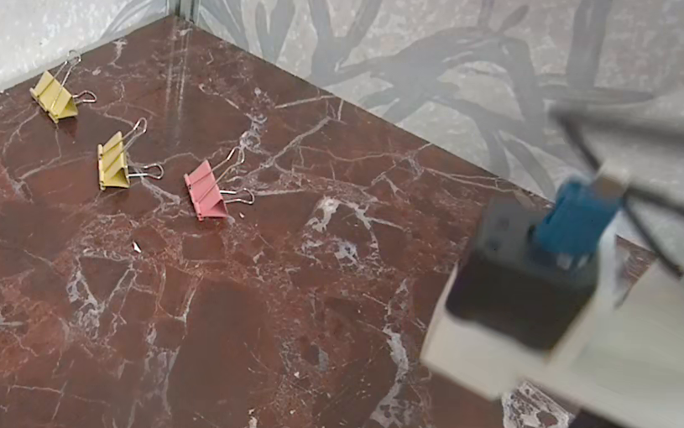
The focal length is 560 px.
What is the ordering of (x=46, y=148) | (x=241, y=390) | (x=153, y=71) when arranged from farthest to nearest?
(x=153, y=71), (x=46, y=148), (x=241, y=390)

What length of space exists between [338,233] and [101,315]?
224 mm

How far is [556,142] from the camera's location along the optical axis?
0.706 meters

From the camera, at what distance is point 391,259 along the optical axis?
513 millimetres

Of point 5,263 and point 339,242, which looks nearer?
point 5,263

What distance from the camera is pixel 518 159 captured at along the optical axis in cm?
72.9

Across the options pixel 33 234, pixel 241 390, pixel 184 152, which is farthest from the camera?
pixel 184 152

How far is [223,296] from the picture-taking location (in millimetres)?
421

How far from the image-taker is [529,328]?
0.175 meters

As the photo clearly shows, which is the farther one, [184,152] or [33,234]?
[184,152]

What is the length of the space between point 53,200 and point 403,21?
446 mm

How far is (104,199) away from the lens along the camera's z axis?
457mm

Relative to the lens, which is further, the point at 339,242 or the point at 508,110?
the point at 508,110

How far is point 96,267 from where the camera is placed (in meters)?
0.401

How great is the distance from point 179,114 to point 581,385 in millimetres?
488

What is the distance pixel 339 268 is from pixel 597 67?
34.3 cm

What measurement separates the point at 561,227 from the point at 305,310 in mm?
276

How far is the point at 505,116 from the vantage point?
716 millimetres

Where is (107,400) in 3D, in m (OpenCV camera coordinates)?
(-0.146, 0.109, 0.324)

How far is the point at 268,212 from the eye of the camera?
0.510 m

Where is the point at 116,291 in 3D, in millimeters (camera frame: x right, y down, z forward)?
(-165, 51, 391)

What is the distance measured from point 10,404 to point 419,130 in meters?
0.575

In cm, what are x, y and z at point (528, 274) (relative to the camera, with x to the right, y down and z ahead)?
(4.8, 1.7, 17.3)
